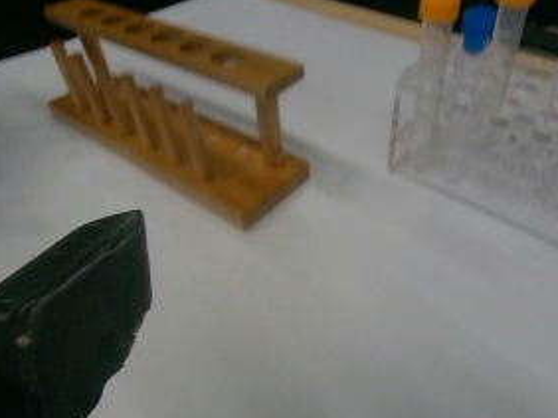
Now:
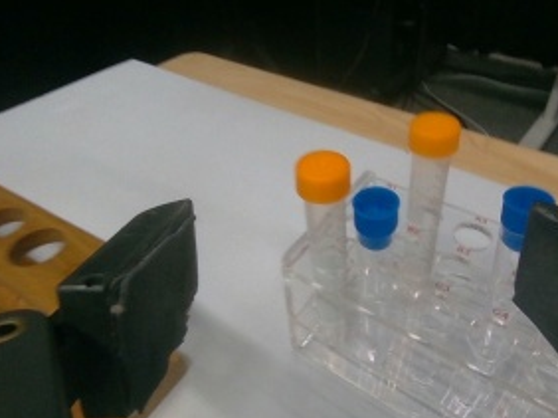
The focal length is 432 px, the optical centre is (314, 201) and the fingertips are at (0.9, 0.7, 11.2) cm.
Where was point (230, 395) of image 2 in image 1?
[343, 193]
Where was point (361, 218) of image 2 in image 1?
[468, 23]
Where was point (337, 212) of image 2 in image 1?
[446, 33]
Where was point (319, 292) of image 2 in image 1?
[422, 105]
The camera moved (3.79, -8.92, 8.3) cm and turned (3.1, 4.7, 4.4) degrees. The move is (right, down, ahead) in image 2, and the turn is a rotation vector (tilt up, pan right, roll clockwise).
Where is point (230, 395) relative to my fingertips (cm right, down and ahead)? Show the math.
Match in image 1: (343, 193)
Lens distortion: small
Without the rotation = (343, 193) rotated by (-3.1, -4.7, -4.4) degrees = (308, 216)
Shift in y = 216 - 395 = -179 px
Pixels from centre = 216 - 201 = 15 px
Depth = (focal length · move down - pixels from centre · move ahead) / shift = (432 · (-8.92) - 15 · 8.3) / (-179) = (-3853.44 - 124.5) / (-179) = -3977.94 / (-179) = 22.2 cm
Right of the camera = (x - centre x) · depth / focal length = (230 - 314) · 22.2 / 432 = -4.3 cm
Down from the camera = (y - centre y) · depth / focal length = (395 - 201) · 22.2 / 432 = 10.0 cm
From the fingertips = (right, down, depth) - fingertips = (-4.3, 10.0, 22.2) - (0.9, 0.7, 11.2) = (-5.2, 9.3, 11.0) cm
Between the fingers? no
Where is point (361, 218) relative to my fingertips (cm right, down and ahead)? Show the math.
Match in image 1: (468, 23)
Lens distortion: small
Without the rotation = (468, 23) rotated by (-3.1, -4.7, -4.4) degrees = (414, 44)
Shift in y = 44 - 218 = -174 px
Pixels from centre = 44 - 201 = -157 px
Depth = (focal length · move down - pixels from centre · move ahead) / shift = (432 · (-8.92) - (-157) · 8.3) / (-174) = (-3853.44 - (-1303.1)) / (-174) = -2550.34 / (-174) = 14.7 cm
Right of the camera = (x - centre x) · depth / focal length = (361 - 314) · 14.7 / 432 = 1.6 cm
Down from the camera = (y - centre y) · depth / focal length = (218 - 201) · 14.7 / 432 = 0.6 cm
From the fingertips = (right, down, depth) - fingertips = (1.6, 0.6, 14.7) - (0.9, 0.7, 11.2) = (0.7, -0.1, 3.5) cm
Between the fingers? no
